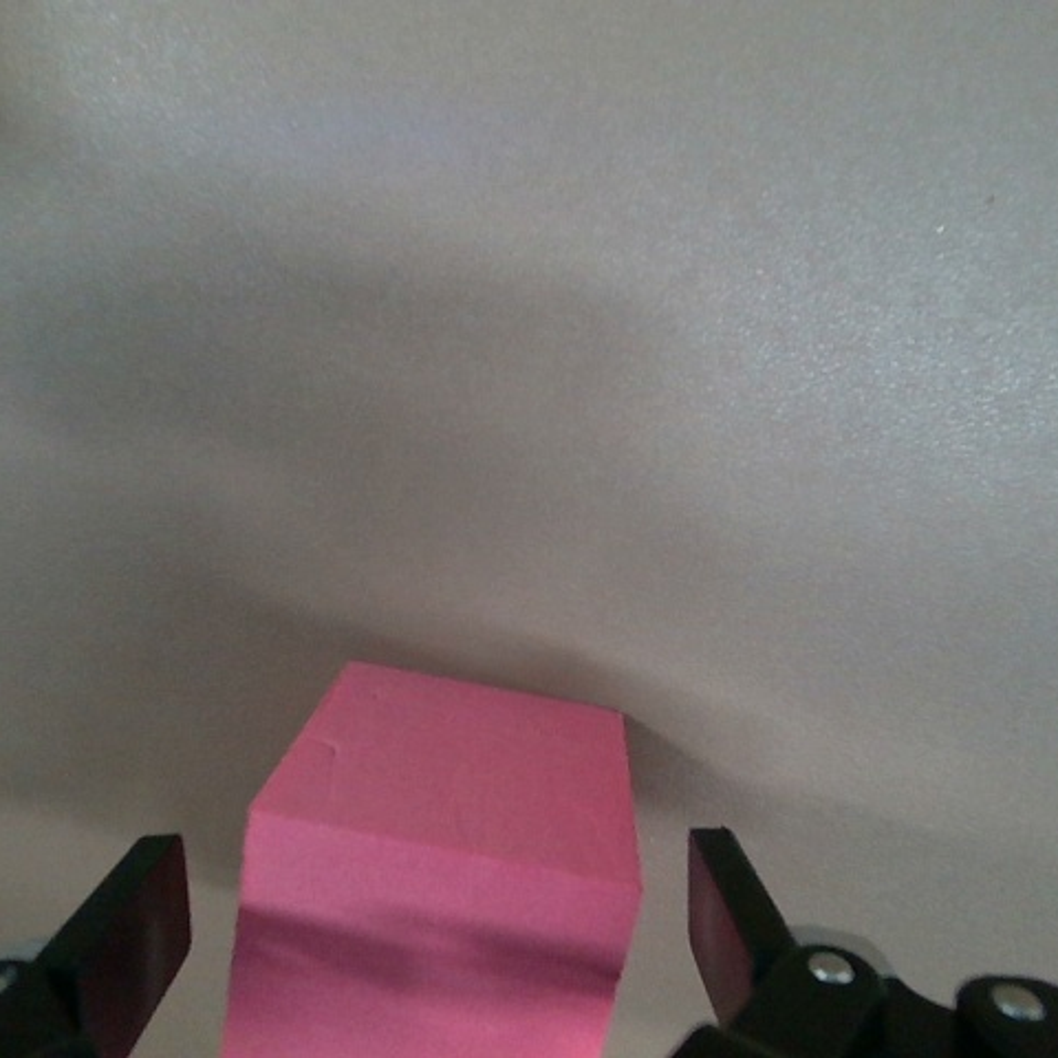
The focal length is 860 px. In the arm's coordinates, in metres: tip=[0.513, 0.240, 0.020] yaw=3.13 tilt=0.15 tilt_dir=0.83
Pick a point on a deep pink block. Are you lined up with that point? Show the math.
Deep pink block: pixel (444, 871)
Where the gripper would land: (440, 842)
Offset right in the image ≈ 0.008 m
Offset up in the image ≈ 0.021 m (as if seen from straight overhead; perspective puts the point's pixel below the landing spot)
Image right, in the arm's axes = (cos(yaw), sin(yaw)) = (cos(3.13), sin(3.13)) = (-1.000, 0.012)
Image up, in the arm's axes = (-sin(yaw), cos(yaw)) = (-0.012, -1.000)
Move = offset right × image right + offset up × image up = 0.008 × (-1.000, 0.012) + 0.021 × (-0.012, -1.000) = (-0.008, -0.021) m
Goal = tip + move = (0.513, 0.240) + (-0.008, -0.021) = (0.505, 0.219) m
Distance to move = √((-0.008)² + (-0.021)²) = 0.022 m
Lined up (within 0.02 m)? 0.022 ≥ 0.02, so no
